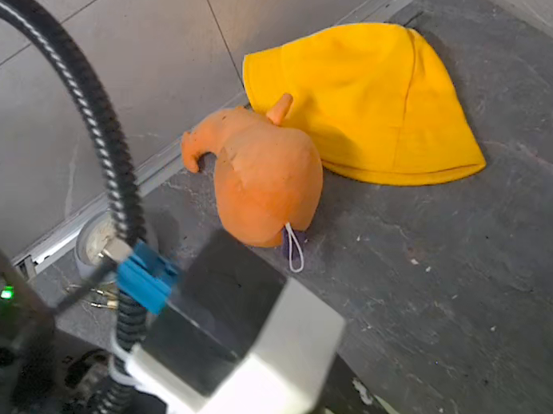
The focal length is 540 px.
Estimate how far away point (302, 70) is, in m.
0.638
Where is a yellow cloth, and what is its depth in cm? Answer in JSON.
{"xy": [363, 76], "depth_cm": 59.2}
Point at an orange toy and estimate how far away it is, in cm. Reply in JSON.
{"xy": [267, 176], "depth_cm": 49.1}
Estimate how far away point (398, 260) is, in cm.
50.8
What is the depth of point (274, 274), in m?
0.150
